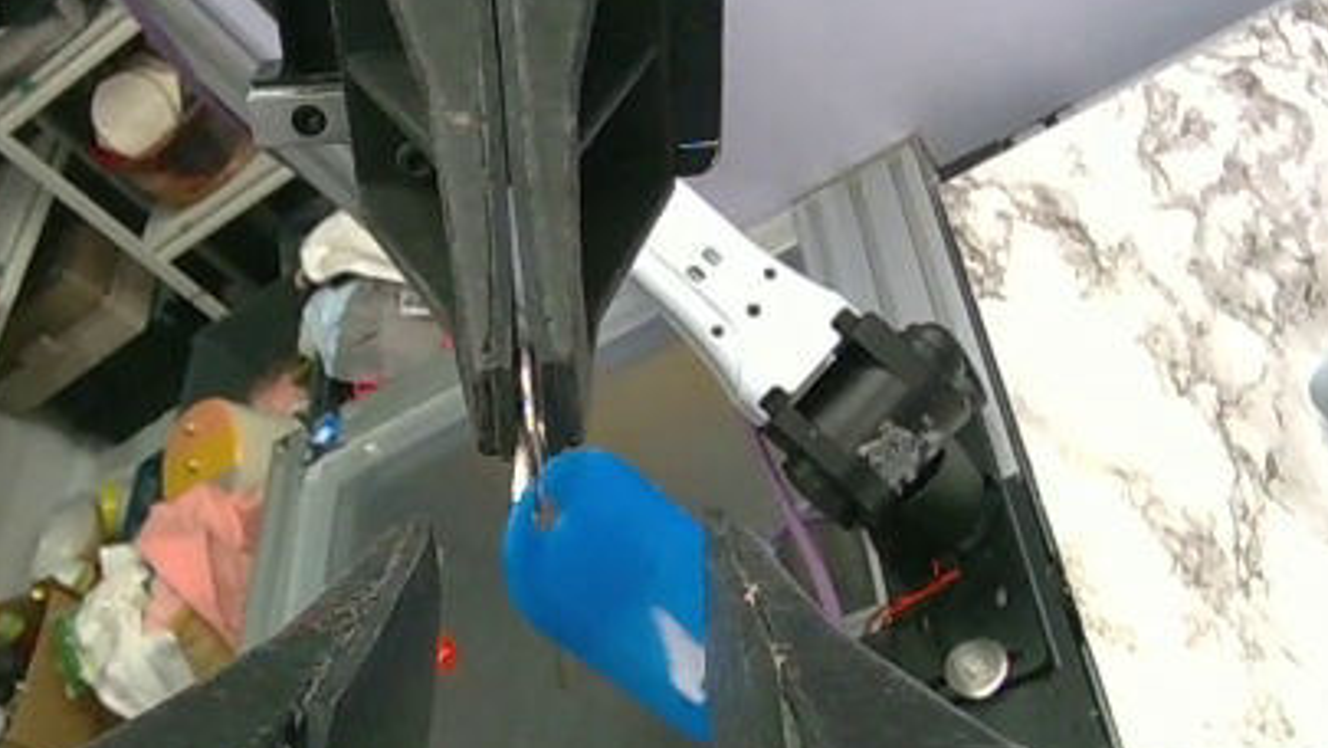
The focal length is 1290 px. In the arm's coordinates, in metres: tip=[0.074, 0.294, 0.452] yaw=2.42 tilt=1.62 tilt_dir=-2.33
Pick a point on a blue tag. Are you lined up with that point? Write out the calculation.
Blue tag: pixel (608, 579)
Where the gripper would land if lowered vertically: (569, 551)
Error right in the image ≈ 0.003 m
Error up in the image ≈ -0.004 m
Image right, in the arm's axes = (cos(yaw), sin(yaw)) = (cos(2.42), sin(2.42)) = (-0.751, 0.661)
Image up, in the arm's axes = (-sin(yaw), cos(yaw)) = (-0.661, -0.751)
Move = error right * image right + error up * image up = 0.003 * (-0.751, 0.661) + (-0.004) * (-0.661, -0.751) = (0.000, 0.005) m
Goal = tip + move = (0.074, 0.294) + (0.000, 0.005) = (0.074, 0.299) m
Length of the move = sqrt(0.000^2 + 0.005^2) = 0.005 m
Lined up (within 0.02 m)? 0.005 < 0.02, so yes
